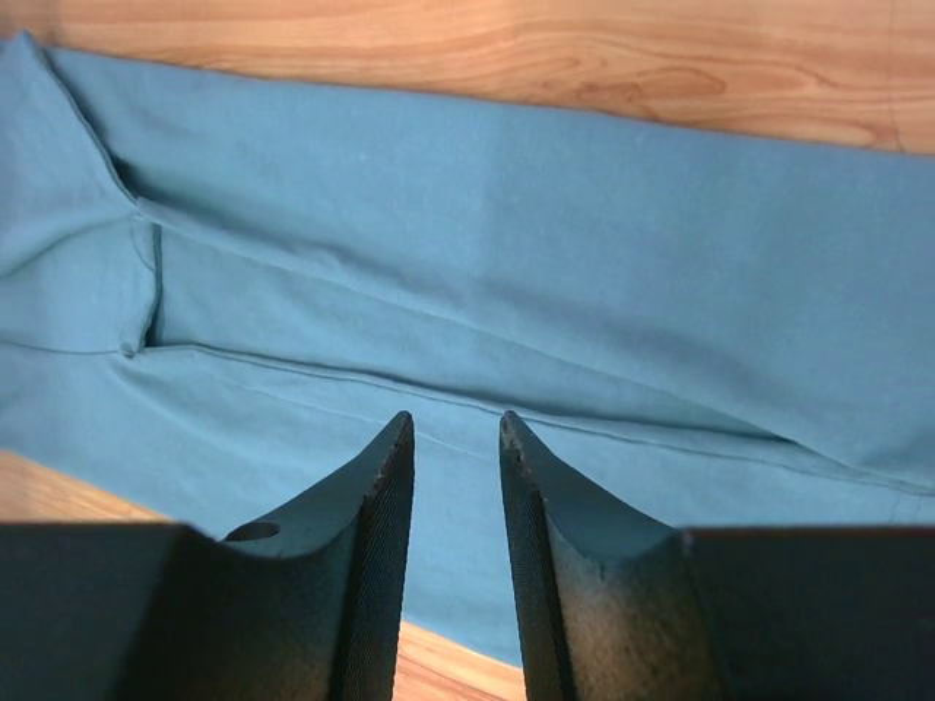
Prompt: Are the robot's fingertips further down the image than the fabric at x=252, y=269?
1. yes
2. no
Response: 1. yes

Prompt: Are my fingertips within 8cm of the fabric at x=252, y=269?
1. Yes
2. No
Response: 2. No

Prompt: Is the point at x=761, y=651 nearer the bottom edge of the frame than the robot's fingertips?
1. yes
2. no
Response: 1. yes

